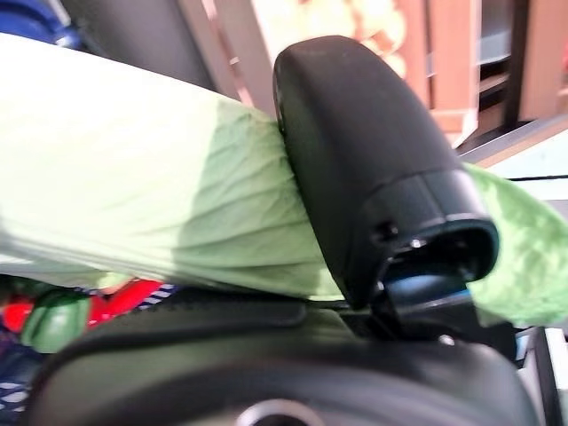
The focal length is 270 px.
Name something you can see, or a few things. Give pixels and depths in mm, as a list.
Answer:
- cabbage (150, 213): 84 mm

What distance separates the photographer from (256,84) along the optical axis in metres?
0.254

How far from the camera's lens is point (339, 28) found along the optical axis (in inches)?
13.15

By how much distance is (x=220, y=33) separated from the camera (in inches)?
9.73

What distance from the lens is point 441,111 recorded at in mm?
458

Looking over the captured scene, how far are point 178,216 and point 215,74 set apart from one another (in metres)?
0.260

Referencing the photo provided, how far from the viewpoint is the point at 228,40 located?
245mm

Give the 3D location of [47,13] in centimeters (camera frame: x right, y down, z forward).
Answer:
(-18.9, -15.7, 21.2)

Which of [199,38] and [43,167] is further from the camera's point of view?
[199,38]

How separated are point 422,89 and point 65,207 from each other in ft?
1.729

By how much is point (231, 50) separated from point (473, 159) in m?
0.373

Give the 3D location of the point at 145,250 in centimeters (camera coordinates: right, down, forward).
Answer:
(-4.2, 1.3, 8.4)

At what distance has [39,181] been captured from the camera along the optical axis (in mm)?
83

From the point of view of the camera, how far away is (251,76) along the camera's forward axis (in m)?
0.252

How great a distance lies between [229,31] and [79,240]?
0.746 feet

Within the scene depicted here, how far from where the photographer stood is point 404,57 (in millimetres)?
448
